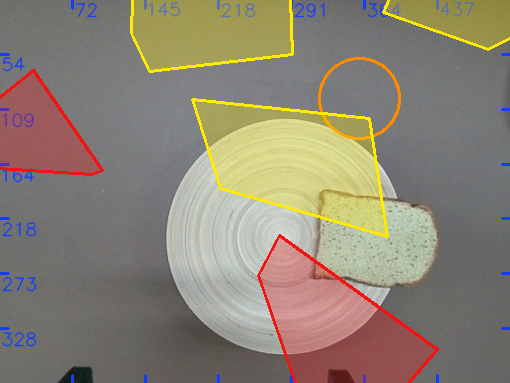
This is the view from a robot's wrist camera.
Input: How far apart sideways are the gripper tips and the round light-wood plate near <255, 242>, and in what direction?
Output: 0.035 meters to the right.
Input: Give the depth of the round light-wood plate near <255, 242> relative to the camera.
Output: Approximately 0.531 meters.
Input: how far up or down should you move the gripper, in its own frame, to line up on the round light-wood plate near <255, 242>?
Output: 0.008 meters up.
